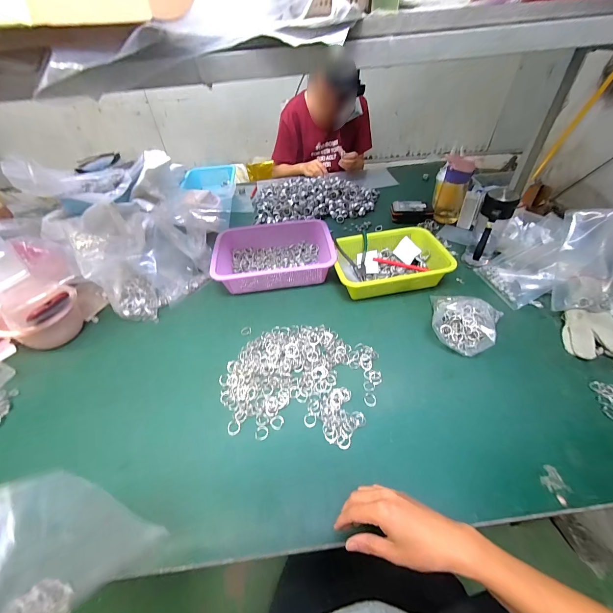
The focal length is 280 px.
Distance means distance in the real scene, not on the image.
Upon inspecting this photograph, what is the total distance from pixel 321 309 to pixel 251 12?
0.50 metres

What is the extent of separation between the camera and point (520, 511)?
37.7 centimetres

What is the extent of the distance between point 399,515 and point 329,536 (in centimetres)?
12.7

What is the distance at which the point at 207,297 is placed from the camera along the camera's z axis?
72.6 centimetres

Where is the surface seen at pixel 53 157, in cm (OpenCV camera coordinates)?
(-162.7, -95.9, 182.7)

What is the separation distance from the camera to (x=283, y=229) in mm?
823

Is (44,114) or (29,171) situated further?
(44,114)

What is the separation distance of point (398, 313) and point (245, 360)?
352mm

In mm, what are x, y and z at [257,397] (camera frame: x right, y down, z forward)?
(-89, 164, 512)

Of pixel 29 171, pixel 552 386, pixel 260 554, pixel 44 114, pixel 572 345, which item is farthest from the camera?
pixel 44 114

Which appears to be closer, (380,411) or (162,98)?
(380,411)

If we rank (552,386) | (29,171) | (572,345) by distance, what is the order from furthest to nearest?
(29,171)
(572,345)
(552,386)

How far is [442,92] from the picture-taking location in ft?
6.31

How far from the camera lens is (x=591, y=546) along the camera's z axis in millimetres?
843

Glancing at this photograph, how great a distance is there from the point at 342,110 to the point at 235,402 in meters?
1.17

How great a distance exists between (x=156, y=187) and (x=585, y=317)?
46.30 inches

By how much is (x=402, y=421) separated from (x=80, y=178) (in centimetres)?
103.1

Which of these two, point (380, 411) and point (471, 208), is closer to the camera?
point (380, 411)

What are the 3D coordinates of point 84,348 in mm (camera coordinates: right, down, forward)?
(-485, 91, 620)

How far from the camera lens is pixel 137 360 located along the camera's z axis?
59.6 centimetres

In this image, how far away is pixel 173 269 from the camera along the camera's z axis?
773mm

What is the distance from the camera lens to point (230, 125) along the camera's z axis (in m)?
1.86

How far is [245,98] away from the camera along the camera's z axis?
1.76m
